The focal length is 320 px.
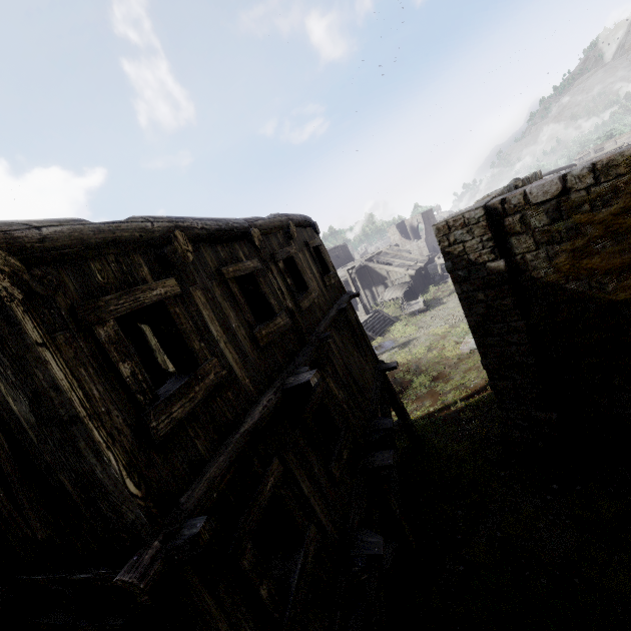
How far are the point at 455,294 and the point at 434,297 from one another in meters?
2.42

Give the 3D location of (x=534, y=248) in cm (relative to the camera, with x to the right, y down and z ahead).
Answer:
(509, -155, 748)

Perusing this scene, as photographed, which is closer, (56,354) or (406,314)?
(56,354)

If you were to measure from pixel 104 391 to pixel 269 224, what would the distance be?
5.28 m

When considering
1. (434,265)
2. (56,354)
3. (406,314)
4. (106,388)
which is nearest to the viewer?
(56,354)

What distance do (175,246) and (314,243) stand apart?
5685 mm

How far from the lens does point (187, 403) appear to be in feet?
11.3

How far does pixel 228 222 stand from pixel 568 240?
7204 mm

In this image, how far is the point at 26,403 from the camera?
242 cm

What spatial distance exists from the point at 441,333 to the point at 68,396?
22625 mm

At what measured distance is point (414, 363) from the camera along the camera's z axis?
20.3 meters

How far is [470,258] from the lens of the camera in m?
8.18

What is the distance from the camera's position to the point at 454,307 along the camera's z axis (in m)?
26.6

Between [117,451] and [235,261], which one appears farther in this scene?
[235,261]

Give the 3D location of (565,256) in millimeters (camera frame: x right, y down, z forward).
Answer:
(5549, -1304, 7144)

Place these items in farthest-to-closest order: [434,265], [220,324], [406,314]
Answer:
[434,265] > [406,314] > [220,324]

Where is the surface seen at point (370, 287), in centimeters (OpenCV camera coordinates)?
(672, -341, 3960)

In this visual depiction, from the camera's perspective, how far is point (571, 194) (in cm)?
669

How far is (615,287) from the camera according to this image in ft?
22.4

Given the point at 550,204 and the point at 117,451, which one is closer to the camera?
the point at 117,451

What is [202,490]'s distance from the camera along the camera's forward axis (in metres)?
3.12

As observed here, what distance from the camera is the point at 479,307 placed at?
8.54 metres

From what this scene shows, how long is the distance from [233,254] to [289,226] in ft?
9.74
